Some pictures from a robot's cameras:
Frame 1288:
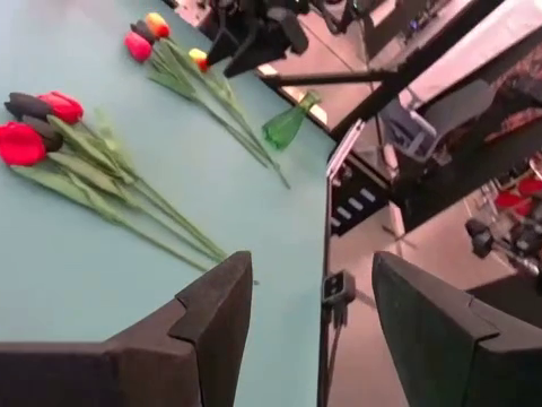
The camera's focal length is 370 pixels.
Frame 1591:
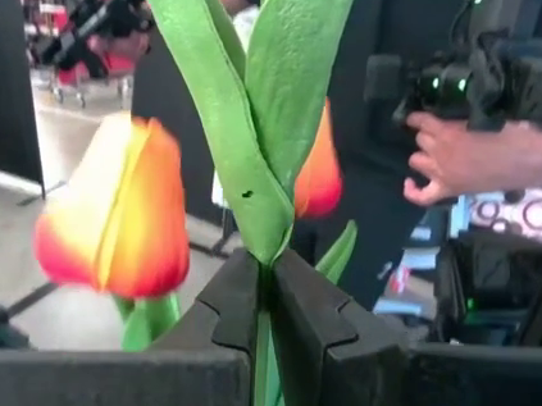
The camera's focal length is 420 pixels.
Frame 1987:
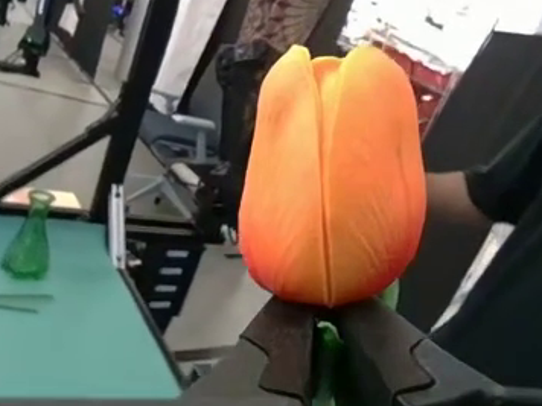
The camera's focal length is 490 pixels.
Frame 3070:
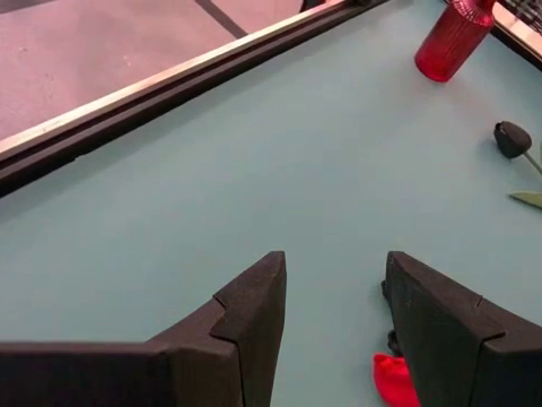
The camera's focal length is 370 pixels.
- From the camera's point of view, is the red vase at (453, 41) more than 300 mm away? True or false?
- true
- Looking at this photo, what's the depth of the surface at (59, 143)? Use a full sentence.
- Relative to the camera, the surface at (59, 143) sits at a depth of 292 mm.
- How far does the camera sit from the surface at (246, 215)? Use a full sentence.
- The camera is separated from the surface at (246, 215) by 309 mm.
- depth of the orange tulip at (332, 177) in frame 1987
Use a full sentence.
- From the lens, the orange tulip at (332, 177) in frame 1987 is about 92 mm away.
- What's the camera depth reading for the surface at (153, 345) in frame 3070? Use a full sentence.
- Looking through the camera, the surface at (153, 345) in frame 3070 is about 37 mm away.
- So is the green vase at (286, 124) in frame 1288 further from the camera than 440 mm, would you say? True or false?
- true
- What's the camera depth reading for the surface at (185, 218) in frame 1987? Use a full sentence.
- From where the picture was taken, the surface at (185, 218) in frame 1987 is about 1078 mm away.
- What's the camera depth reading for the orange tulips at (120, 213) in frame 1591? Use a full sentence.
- The distance from the camera to the orange tulips at (120, 213) in frame 1591 is 81 mm.
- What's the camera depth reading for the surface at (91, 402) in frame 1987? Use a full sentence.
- Seen from the camera, the surface at (91, 402) in frame 1987 lies at a depth of 35 mm.
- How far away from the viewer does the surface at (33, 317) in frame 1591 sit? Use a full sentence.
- The z-distance from the camera to the surface at (33, 317) in frame 1591 is 1591 mm.
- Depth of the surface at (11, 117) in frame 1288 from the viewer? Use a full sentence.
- The surface at (11, 117) in frame 1288 appears at a camera distance of 407 mm.
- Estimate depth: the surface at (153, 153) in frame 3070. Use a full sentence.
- The depth of the surface at (153, 153) in frame 3070 is 320 mm.
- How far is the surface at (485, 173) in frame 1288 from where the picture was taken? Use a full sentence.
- The z-distance from the camera to the surface at (485, 173) in frame 1288 is 2480 mm.
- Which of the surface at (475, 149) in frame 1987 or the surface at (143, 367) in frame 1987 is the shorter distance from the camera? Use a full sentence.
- Measured from the camera, the closer of the surface at (475, 149) in frame 1987 and the surface at (143, 367) in frame 1987 is the surface at (143, 367) in frame 1987.
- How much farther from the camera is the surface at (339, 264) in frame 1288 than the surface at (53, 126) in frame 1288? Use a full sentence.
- The difference in camera distance, the surface at (339, 264) in frame 1288 minus the surface at (53, 126) in frame 1288, is 1777 mm.
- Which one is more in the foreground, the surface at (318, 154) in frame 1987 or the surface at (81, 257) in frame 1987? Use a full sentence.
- For the surface at (318, 154) in frame 1987 versus the surface at (81, 257) in frame 1987, closer to the camera is the surface at (318, 154) in frame 1987.
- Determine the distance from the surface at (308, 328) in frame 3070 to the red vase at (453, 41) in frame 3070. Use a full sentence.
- The segment joining the surface at (308, 328) in frame 3070 and the red vase at (453, 41) in frame 3070 has a length of 381 mm.
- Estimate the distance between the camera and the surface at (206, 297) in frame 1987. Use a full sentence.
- From where the picture was taken, the surface at (206, 297) in frame 1987 is about 2482 mm away.
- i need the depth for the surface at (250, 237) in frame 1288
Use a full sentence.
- The surface at (250, 237) in frame 1288 lies at roughly 541 mm from the camera.
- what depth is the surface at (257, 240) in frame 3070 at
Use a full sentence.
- The distance between the lens and the surface at (257, 240) in frame 3070 is 300 mm.
